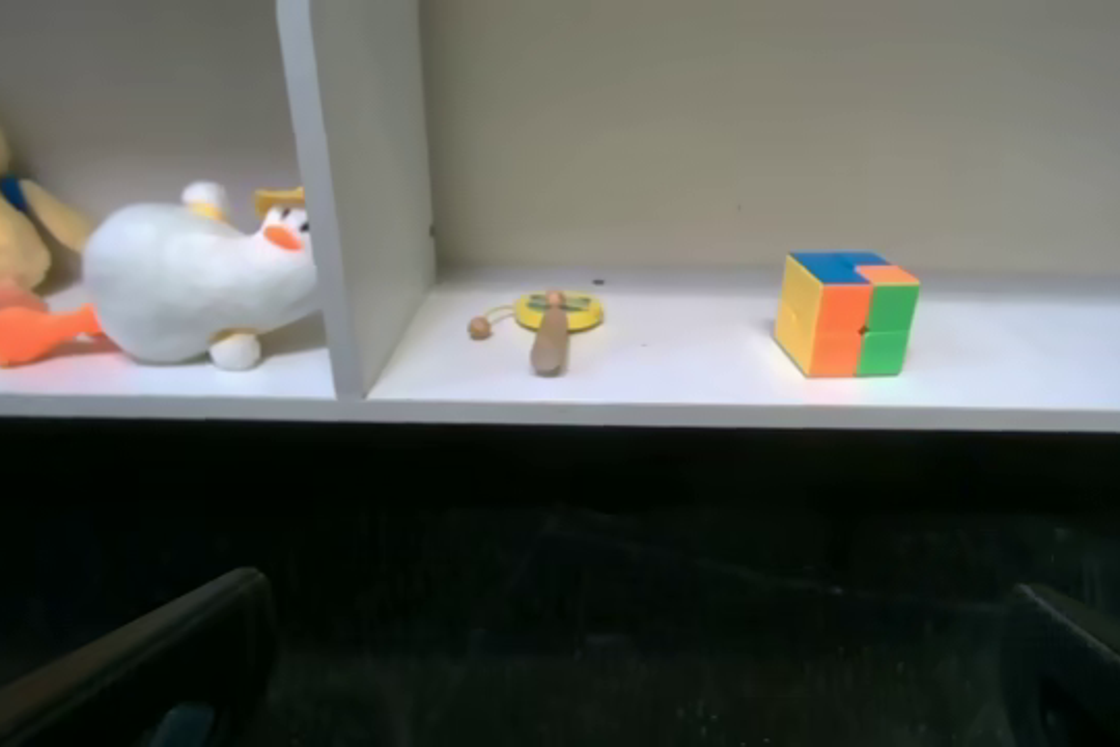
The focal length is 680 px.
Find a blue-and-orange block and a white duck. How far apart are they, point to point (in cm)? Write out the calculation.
Blue-and-orange block: pixel (849, 293), depth ≈ 31.8 cm
White duck: pixel (196, 287), depth ≈ 30.9 cm
Gap in the image plane ≈ 30.2 cm
Depth gap = 31.8 - 30.9 = 0.9 cm
Distance = √(gap in the image plane² + depth gap²) = √(30.2² + 0.9²) = 30.2 cm
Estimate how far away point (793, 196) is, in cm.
47.2
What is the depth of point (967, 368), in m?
0.356
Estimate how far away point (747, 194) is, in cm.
47.0
